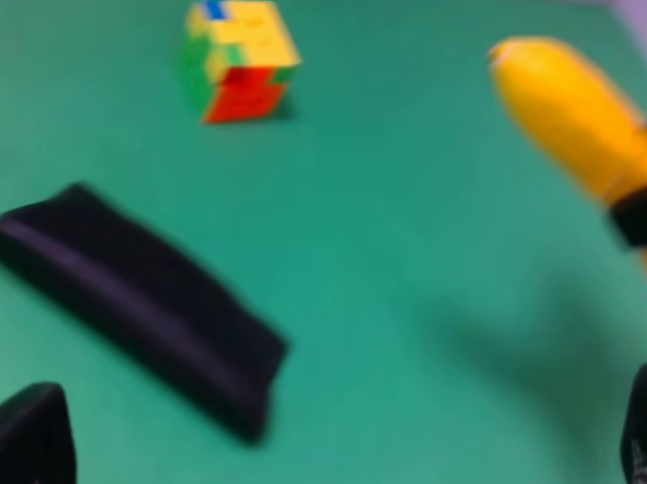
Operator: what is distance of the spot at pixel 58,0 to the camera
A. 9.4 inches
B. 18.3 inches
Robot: B.
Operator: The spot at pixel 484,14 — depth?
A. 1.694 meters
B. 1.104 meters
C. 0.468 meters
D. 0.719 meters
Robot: D.
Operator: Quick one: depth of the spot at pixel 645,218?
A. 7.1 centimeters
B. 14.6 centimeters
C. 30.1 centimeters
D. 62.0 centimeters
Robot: C.
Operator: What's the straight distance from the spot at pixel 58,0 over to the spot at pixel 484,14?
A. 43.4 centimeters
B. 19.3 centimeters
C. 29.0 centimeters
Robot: A.
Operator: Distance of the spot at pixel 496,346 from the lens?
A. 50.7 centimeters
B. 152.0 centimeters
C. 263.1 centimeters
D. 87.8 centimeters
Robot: A.
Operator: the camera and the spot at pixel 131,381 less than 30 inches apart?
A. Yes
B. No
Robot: A.
